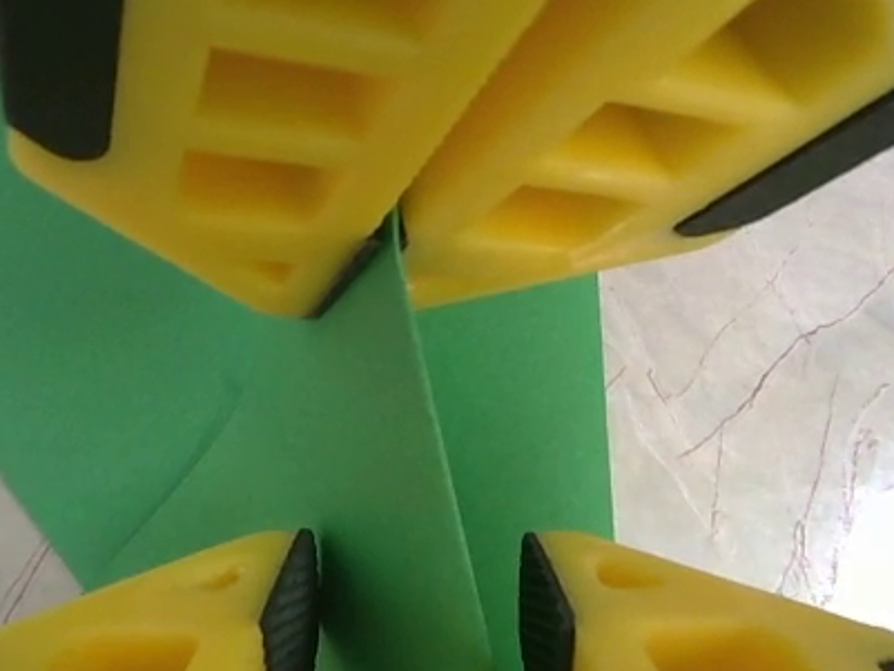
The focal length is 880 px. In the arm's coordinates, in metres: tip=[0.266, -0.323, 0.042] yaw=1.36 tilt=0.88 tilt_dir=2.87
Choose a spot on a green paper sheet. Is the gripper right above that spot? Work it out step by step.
Green paper sheet: pixel (159, 422)
Going straight down, the gripper lands at: (418, 579)
Error right in the picture ≈ -0.033 m
Error up in the picture ≈ 0.022 m
Picture right, in the arm's axes = (cos(yaw), sin(yaw)) = (cos(1.36), sin(1.36)) = (0.209, 0.978)
Picture up, in the arm's axes = (-sin(yaw), cos(yaw)) = (-0.978, 0.209)
Move = error right × picture right + error up × picture up = -0.033 × (0.209, 0.978) + 0.022 × (-0.978, 0.209) = (-0.028, -0.028) m
Goal = tip + move = (0.266, -0.323) + (-0.028, -0.028) = (0.238, -0.351) m
Distance to move = √((-0.028)² + (-0.028)²) = 0.040 m
Lined up (within 0.02 m)? 0.040 ≥ 0.02, so no
